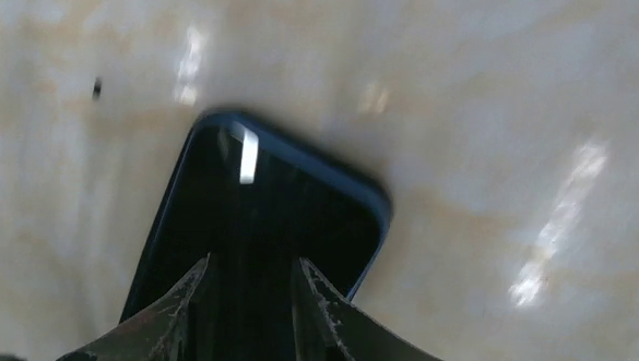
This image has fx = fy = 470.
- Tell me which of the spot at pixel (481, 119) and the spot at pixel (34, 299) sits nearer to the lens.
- The spot at pixel (481, 119), it seems.
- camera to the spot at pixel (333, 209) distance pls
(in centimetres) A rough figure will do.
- It's about 15 cm away.
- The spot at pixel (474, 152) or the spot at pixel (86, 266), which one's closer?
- Closer: the spot at pixel (474, 152)
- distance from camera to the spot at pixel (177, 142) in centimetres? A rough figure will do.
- It's roughly 17 cm from the lens.
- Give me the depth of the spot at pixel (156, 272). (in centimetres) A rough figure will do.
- Maybe 17 cm.
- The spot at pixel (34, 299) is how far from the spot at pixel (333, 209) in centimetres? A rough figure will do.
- About 16 cm apart.
